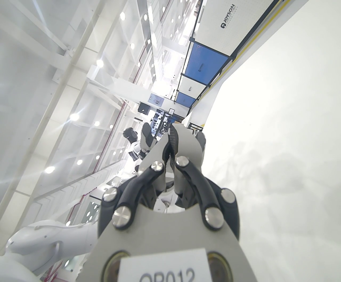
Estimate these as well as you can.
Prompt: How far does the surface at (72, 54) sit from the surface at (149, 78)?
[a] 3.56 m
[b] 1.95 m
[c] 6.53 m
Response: a

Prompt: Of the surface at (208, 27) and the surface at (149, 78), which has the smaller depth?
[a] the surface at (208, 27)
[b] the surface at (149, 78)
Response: a

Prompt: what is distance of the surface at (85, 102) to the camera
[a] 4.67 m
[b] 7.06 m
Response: a

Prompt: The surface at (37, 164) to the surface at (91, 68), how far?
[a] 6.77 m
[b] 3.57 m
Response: b

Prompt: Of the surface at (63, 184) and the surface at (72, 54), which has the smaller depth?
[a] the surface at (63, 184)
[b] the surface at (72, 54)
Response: b

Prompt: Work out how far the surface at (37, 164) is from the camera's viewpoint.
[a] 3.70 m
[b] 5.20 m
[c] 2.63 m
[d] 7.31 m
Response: a

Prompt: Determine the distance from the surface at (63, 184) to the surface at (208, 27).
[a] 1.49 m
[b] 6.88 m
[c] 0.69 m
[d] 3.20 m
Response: b

